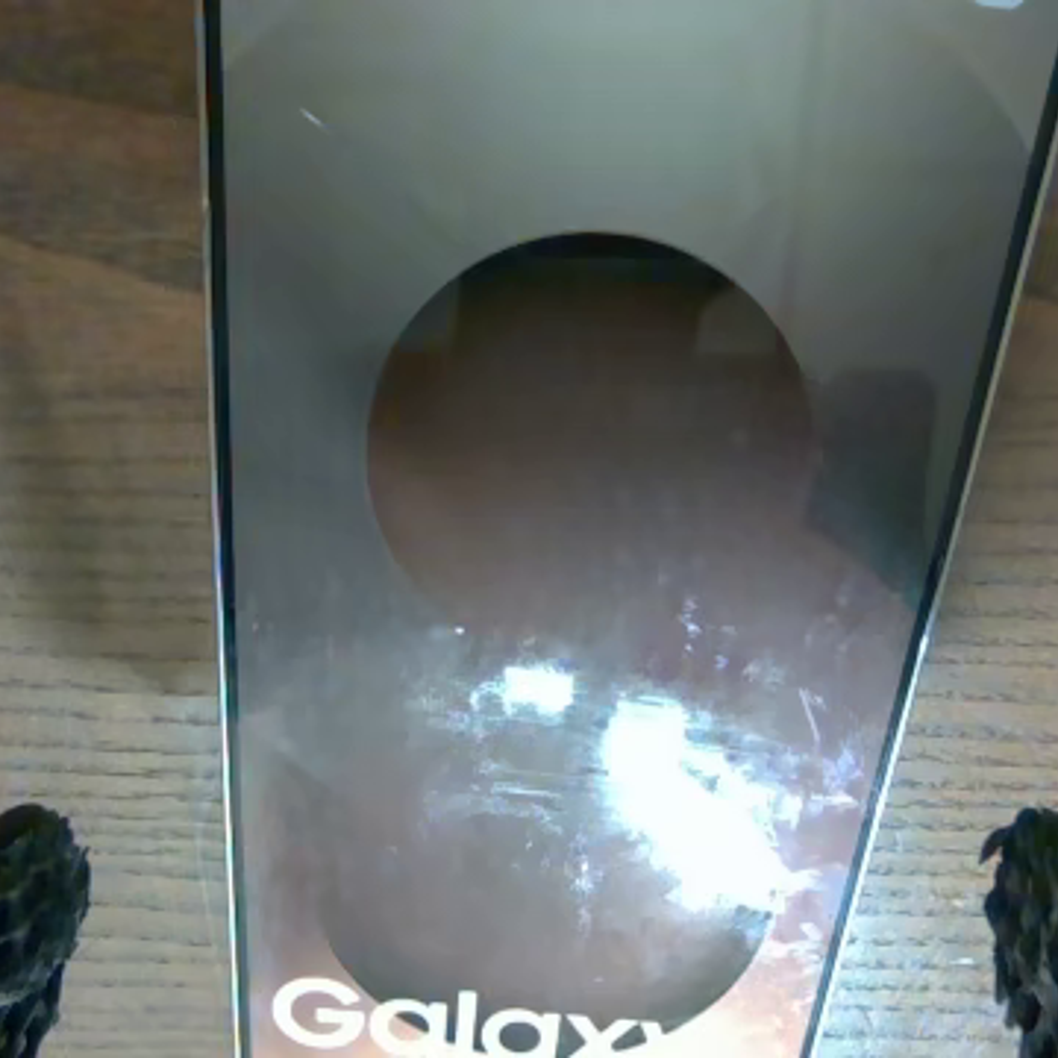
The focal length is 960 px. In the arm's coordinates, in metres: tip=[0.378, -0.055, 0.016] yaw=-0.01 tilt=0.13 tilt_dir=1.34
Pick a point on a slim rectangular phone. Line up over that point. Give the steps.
Slim rectangular phone: at (621, 233)
Going straight down, the gripper lands at: (537, 782)
Offset right in the picture ≈ 0.006 m
Offset up in the picture ≈ 0.060 m
Picture right, in the arm's axes = (cos(yaw), sin(yaw)) = (cos(-0.01), sin(-0.01)) = (1.000, -0.010)
Picture up, in the arm's axes = (-sin(yaw), cos(yaw)) = (0.010, 1.000)
Move = offset right * picture right + offset up * picture up = 0.006 * (1.000, -0.010) + 0.060 * (0.010, 1.000) = (0.007, 0.060) m
Goal = tip + move = (0.378, -0.055) + (0.007, 0.060) = (0.385, 0.005) m
Distance to move = sqrt(0.007^2 + 0.060^2) = 0.060 m
Lined up before moving (within 0.02 m)? 0.060 >= 0.02, so no
